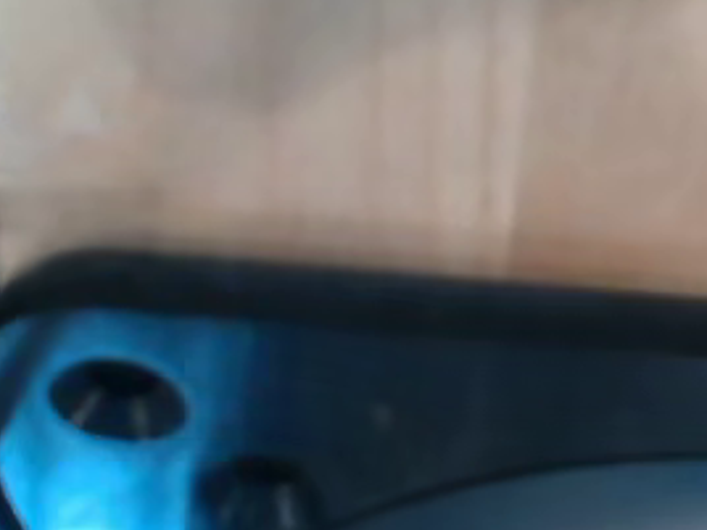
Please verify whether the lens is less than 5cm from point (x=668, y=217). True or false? False
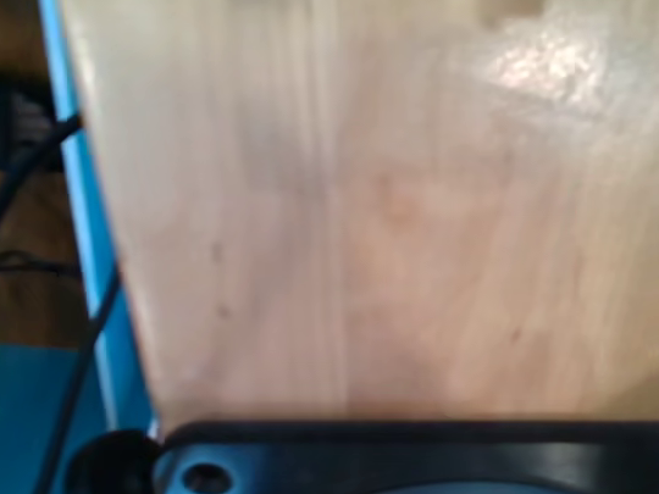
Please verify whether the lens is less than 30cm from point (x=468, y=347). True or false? True
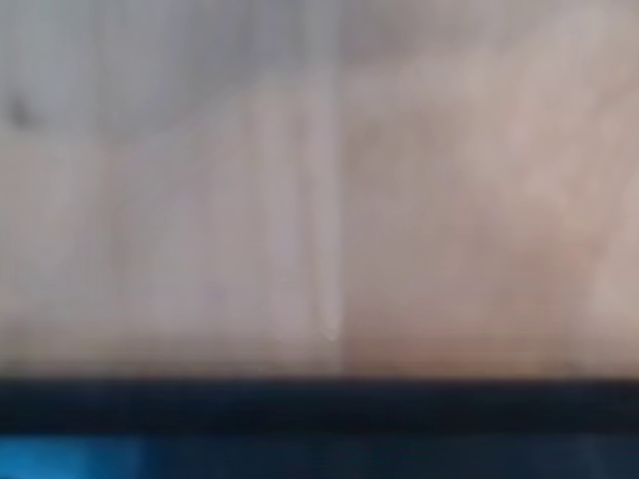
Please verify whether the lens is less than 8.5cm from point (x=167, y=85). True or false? False
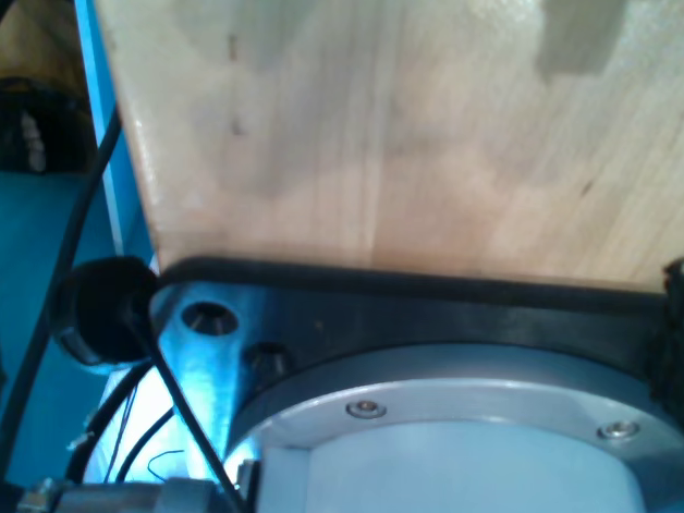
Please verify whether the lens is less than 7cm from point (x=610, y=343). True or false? False
